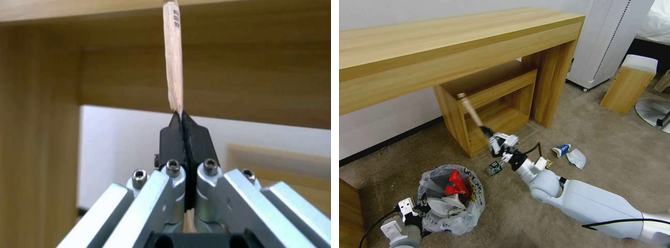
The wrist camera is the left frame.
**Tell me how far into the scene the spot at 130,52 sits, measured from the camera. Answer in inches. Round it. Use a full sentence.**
The camera sees the spot at 130,52 at a depth of 26 inches.

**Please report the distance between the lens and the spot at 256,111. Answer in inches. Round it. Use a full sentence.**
The spot at 256,111 sits 21 inches from the camera.

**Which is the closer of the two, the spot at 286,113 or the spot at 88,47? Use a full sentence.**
From the camera's viewpoint, the closer of the spot at 286,113 and the spot at 88,47 is the spot at 286,113.

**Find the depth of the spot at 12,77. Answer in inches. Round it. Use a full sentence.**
The range from the camera to the spot at 12,77 is 20 inches.

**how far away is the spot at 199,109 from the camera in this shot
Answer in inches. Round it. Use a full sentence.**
Relative to the camera, the spot at 199,109 sits at a depth of 23 inches.

